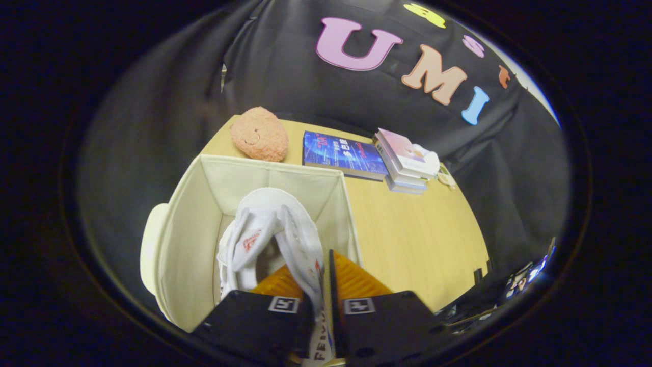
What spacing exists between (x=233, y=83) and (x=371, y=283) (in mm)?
795

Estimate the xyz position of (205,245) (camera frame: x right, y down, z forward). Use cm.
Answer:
(-19.1, 9.8, 19.0)

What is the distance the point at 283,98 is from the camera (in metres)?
0.579

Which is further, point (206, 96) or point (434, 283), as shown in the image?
point (206, 96)

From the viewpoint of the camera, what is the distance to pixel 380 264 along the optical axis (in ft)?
1.048

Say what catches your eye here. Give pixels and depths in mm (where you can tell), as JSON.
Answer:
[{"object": "blue book", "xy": [344, 153], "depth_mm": 488}, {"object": "wooden table", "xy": [407, 239], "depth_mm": 392}, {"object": "open cream fabric storage box", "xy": [188, 224]}, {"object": "pink plush toy", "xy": [260, 133], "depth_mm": 348}, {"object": "white shoe", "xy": [285, 219]}, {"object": "red logo", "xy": [250, 239]}]

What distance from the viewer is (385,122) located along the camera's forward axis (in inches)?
27.96

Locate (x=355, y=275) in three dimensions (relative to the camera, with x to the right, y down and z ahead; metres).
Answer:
(0.018, 0.070, 0.103)

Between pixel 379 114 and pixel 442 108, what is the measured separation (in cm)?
36.9

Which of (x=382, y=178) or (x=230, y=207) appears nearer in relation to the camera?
(x=230, y=207)

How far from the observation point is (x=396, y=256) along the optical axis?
34.6 cm

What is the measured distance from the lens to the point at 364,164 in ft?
1.584

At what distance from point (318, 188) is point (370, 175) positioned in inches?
11.49

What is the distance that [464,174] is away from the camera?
3.316 ft

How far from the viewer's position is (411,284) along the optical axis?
29.7 centimetres

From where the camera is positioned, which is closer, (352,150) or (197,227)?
(197,227)

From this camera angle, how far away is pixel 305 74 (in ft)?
1.634

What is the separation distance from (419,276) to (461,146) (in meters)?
0.986
